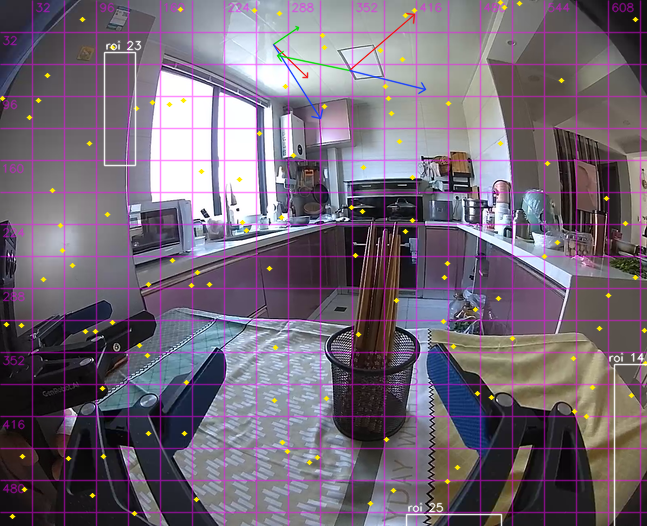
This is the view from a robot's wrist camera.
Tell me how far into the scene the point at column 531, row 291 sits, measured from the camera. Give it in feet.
The distance from the camera to the point at column 531, row 291 is 2.1 ft.
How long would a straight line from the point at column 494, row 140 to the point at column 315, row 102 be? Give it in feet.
Between the point at column 494, row 140 and the point at column 315, row 102, the distance is 6.7 ft.
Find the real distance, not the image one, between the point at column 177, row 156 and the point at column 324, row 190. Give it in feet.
The 3D distance between the point at column 177, row 156 and the point at column 324, row 190 comes to 6.3 ft.
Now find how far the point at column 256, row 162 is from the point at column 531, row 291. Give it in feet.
In the real scene, the point at column 531, row 291 and the point at column 256, row 162 are separated by 8.4 ft, point to point.
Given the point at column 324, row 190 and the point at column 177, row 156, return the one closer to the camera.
Comparing how far the point at column 324, row 190 and the point at column 177, row 156 are from the camera, the nearer is the point at column 177, row 156.
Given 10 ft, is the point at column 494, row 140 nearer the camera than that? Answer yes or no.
Yes
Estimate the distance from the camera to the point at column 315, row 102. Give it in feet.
In camera coordinates, the point at column 315, row 102 has a depth of 8.0 ft.
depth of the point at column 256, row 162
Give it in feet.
The scene depth at the point at column 256, row 162 is 7.7 ft.
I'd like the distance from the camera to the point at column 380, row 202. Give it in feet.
The distance between the camera and the point at column 380, row 202 comes out to 8.5 ft.
